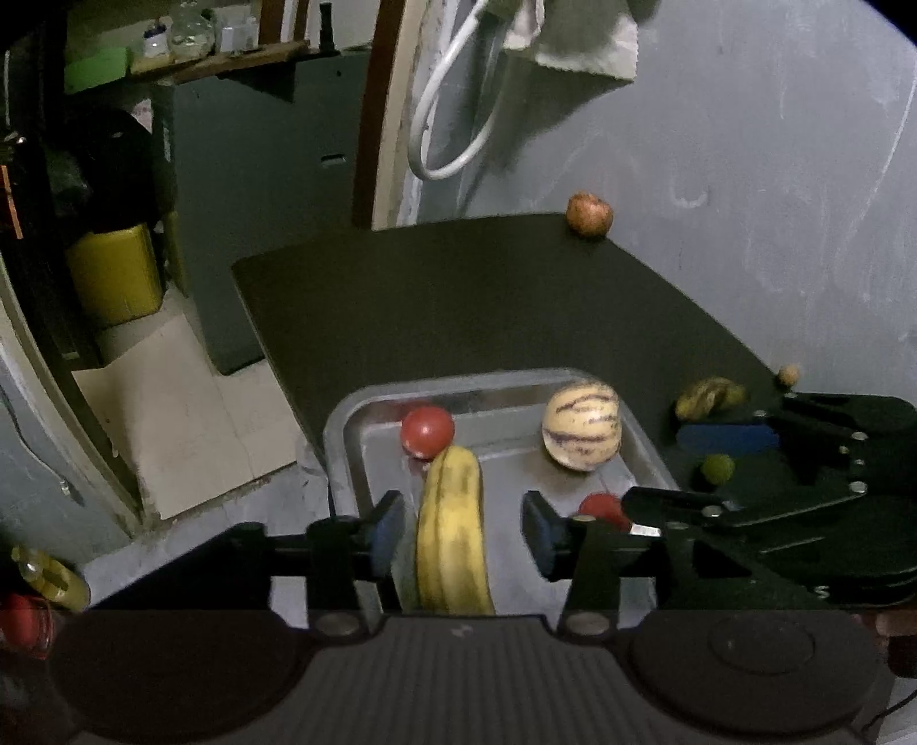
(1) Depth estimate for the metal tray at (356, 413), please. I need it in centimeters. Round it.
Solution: 24
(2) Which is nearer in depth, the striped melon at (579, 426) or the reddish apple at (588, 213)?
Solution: striped melon
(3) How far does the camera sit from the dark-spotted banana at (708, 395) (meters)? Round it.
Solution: 0.30
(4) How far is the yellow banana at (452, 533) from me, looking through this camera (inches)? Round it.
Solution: 7
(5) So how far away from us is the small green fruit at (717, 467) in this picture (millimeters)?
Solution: 263
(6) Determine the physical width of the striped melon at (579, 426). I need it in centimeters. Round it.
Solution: 5
